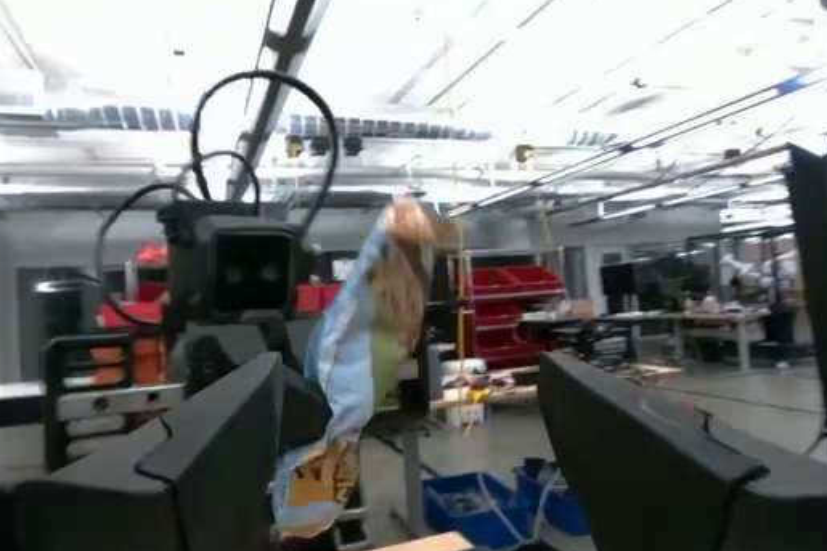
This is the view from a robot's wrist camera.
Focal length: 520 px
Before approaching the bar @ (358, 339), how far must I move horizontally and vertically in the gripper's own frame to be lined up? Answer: left: 0.012 m; down: 0.026 m
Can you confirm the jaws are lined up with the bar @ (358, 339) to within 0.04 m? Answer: yep
